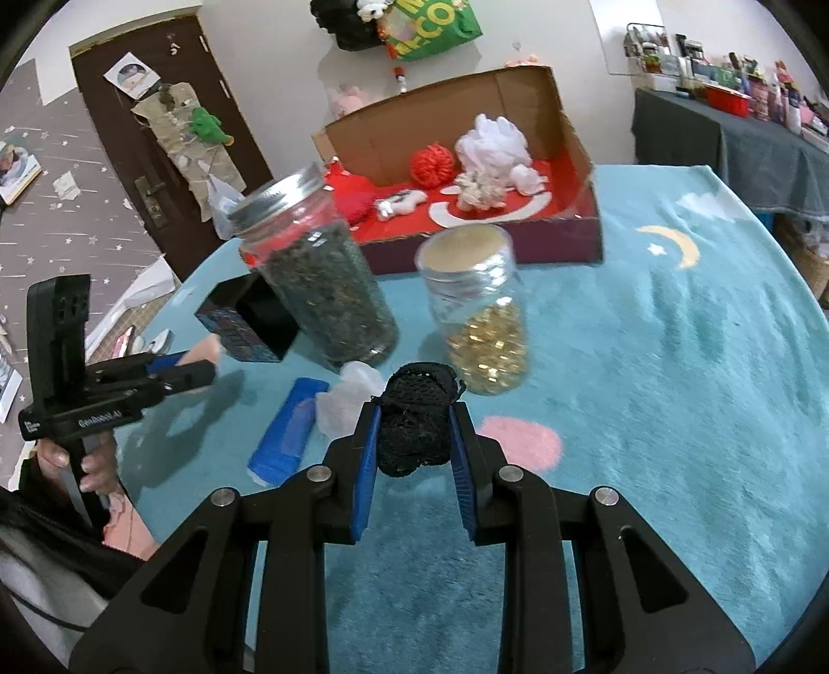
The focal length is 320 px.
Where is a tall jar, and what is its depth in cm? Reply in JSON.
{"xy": [289, 225], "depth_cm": 14.2}
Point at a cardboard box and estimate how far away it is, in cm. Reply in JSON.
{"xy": [375, 141], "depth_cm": 43.3}
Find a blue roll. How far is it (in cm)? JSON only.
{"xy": [277, 457], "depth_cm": 16.2}
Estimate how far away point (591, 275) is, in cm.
19.9
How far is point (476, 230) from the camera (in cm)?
13.3
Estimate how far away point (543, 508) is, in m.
0.061
